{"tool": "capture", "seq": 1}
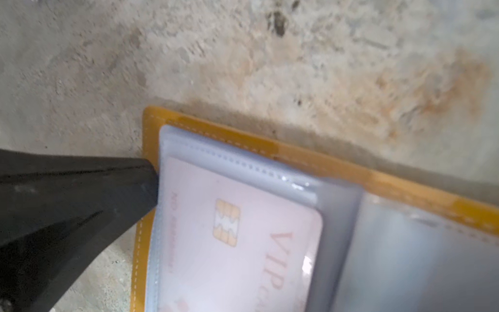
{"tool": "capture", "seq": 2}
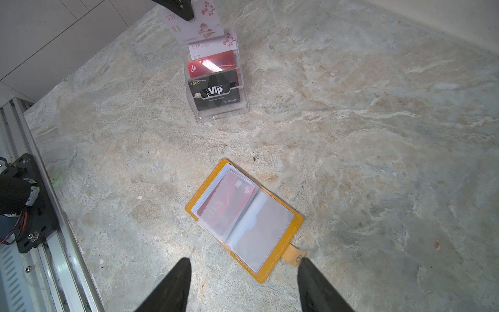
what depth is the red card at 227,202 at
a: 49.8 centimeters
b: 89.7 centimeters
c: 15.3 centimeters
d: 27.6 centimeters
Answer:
d: 27.6 centimeters
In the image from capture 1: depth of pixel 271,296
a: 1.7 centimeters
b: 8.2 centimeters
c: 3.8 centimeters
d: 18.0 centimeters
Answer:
b: 8.2 centimeters
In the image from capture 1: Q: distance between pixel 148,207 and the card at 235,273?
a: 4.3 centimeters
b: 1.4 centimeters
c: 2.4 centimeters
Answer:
a: 4.3 centimeters
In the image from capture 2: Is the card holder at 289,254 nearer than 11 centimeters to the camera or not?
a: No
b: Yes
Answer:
a: No
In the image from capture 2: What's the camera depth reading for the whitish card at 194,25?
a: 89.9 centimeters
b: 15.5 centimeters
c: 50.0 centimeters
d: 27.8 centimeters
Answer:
d: 27.8 centimeters
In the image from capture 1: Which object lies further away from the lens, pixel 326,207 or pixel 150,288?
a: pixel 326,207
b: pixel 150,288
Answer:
b: pixel 150,288
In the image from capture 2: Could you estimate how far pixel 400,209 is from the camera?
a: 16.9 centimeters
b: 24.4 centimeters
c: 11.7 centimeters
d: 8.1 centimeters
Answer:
b: 24.4 centimeters
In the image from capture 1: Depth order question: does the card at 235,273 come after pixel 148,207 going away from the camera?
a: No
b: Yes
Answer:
a: No
